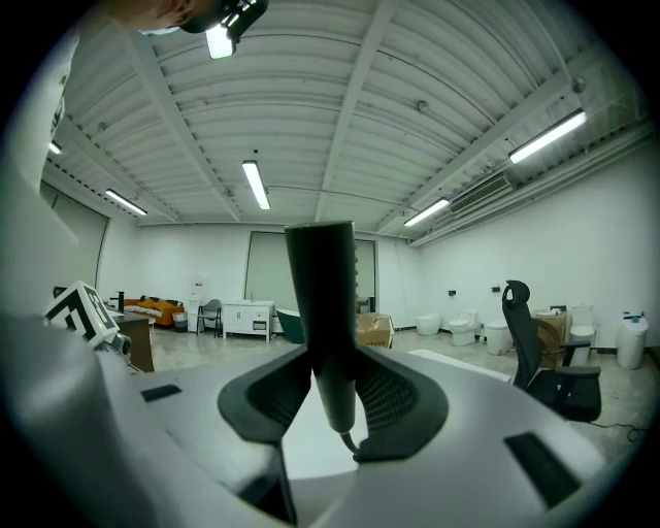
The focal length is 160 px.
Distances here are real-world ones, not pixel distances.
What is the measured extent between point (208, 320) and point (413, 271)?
5.439 meters

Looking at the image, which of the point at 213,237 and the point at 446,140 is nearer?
the point at 446,140

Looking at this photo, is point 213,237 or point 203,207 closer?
point 203,207

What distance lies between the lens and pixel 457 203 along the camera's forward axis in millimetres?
2328

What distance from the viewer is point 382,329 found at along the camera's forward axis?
92.98 inches

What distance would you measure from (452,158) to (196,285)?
522.3 cm

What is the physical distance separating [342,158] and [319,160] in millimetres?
336

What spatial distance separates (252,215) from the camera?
3402 mm

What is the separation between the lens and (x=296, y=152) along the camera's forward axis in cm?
179.5

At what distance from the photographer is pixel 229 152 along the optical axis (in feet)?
5.321

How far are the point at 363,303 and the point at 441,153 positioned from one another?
3.584m

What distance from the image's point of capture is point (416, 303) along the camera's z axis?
13.430 feet

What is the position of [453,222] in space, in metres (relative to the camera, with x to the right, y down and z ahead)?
(2.668, -0.984, 2.848)

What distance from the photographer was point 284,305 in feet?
11.458

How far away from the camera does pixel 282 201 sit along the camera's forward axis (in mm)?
2989

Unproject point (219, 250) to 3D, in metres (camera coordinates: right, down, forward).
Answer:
(-2.712, -0.405, 3.258)

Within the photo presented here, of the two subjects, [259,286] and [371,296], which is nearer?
[259,286]

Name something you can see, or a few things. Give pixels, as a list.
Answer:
- handle (321, 309)
